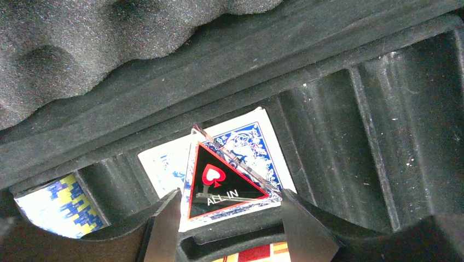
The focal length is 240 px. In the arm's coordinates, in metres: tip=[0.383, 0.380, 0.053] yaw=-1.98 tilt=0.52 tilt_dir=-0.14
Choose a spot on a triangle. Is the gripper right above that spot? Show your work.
Triangle: pixel (222, 185)
Spot straight below the gripper: (233, 187)
Error right in the picture ≈ -0.007 m
Error up in the picture ≈ 0.000 m
Picture right, in the arm's axes = (cos(yaw), sin(yaw)) = (cos(-1.98), sin(-1.98)) = (-0.398, -0.917)
Picture up, in the arm's axes = (-sin(yaw), cos(yaw)) = (0.917, -0.398)
Move = error right * picture right + error up * picture up = -0.007 * (-0.398, -0.917) + 0.000 * (0.917, -0.398) = (0.003, 0.006) m
Target = tip + move = (0.383, 0.380) + (0.003, 0.006) = (0.386, 0.386) m
Distance to move = sqrt(0.003^2 + 0.006^2) = 0.007 m
Lined up (within 0.02 m)? 0.007 < 0.02, so yes
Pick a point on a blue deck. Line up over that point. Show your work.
Blue deck: pixel (249, 142)
Spot straight below the gripper: (233, 187)
Error right in the picture ≈ 0.010 m
Error up in the picture ≈ 0.030 m
Picture right, in the arm's axes = (cos(yaw), sin(yaw)) = (cos(-1.98), sin(-1.98)) = (-0.398, -0.917)
Picture up, in the arm's axes = (-sin(yaw), cos(yaw)) = (0.917, -0.398)
Move = error right * picture right + error up * picture up = 0.010 * (-0.398, -0.917) + 0.030 * (0.917, -0.398) = (0.024, -0.021) m
Target = tip + move = (0.383, 0.380) + (0.024, -0.021) = (0.407, 0.359) m
Distance to move = sqrt(0.024^2 + (-0.021)^2) = 0.032 m
Lined up already (within 0.02 m)? 0.032 >= 0.02, so no
